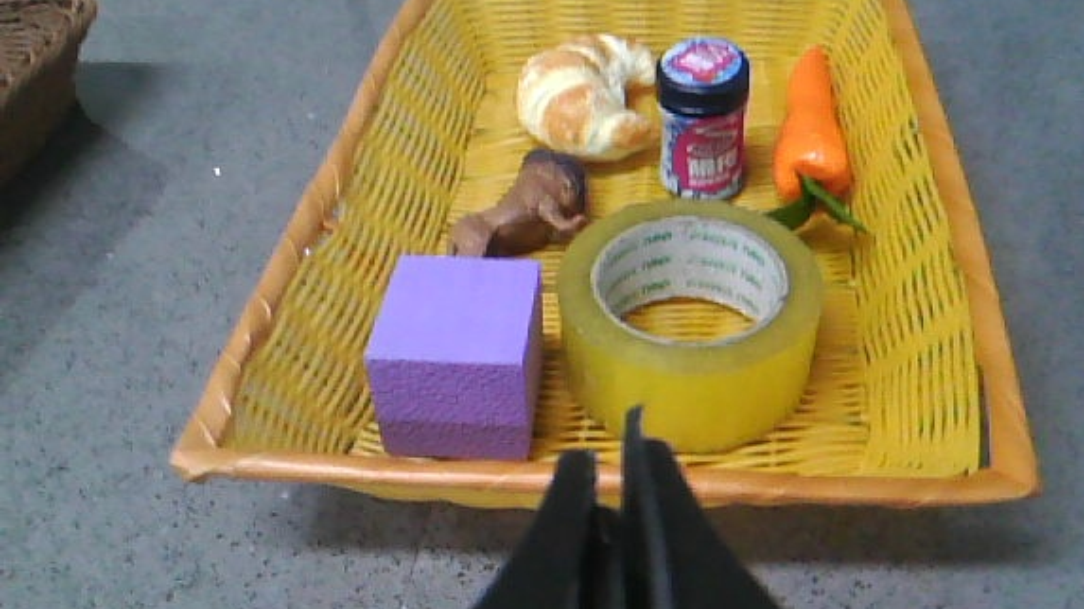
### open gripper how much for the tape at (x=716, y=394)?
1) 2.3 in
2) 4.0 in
2)

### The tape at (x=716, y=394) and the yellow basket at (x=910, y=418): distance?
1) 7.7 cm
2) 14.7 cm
1)

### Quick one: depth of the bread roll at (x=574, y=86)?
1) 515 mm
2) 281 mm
1)

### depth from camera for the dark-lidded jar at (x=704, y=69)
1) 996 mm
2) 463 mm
2)

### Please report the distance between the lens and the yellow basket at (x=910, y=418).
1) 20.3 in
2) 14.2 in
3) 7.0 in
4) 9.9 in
2)

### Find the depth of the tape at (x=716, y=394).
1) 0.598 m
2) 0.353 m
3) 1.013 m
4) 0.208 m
2)

